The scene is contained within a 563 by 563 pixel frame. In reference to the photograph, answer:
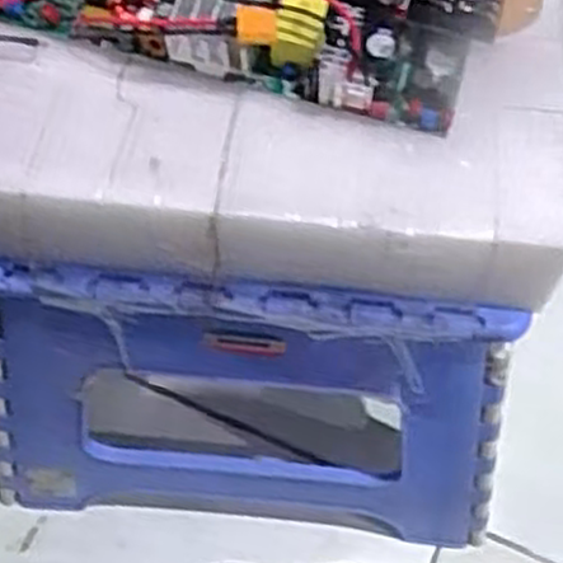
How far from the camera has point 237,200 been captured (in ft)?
1.335

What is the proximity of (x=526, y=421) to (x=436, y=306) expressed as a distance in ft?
0.922

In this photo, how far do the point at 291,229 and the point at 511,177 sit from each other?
102mm

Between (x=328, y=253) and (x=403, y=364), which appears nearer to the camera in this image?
(x=328, y=253)

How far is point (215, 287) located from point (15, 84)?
129 millimetres

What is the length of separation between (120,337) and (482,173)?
0.649 ft

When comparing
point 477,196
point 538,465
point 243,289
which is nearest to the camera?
point 477,196

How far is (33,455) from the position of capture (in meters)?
0.602

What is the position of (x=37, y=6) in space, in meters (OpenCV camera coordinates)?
(-0.115, -0.129, 0.450)

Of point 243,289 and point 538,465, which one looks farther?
point 538,465

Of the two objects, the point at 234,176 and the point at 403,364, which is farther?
the point at 403,364

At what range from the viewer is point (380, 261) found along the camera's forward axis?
16.51 inches

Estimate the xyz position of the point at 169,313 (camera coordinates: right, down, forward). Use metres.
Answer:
(-0.052, 0.014, 0.465)

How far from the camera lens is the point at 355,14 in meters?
0.412

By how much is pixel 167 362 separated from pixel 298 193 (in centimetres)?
14.4

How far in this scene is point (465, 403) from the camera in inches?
20.03

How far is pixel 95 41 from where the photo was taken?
0.450 meters

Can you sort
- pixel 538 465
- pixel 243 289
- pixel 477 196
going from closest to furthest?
1. pixel 477 196
2. pixel 243 289
3. pixel 538 465

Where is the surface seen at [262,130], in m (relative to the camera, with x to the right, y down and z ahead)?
(-0.009, -0.068, 0.429)

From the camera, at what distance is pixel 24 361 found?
1.716ft

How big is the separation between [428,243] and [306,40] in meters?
0.105

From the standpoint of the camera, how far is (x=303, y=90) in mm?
438

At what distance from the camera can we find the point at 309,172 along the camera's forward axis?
416mm
